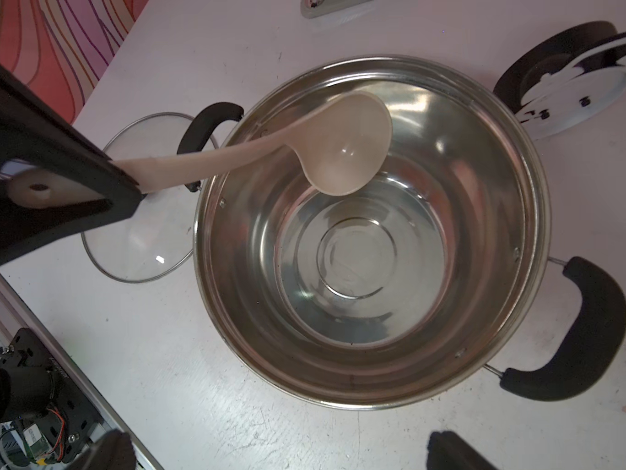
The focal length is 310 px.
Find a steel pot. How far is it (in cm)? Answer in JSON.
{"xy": [366, 294], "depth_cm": 34.0}
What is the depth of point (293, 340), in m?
0.31
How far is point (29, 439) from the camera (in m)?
0.42
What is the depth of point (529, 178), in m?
0.21
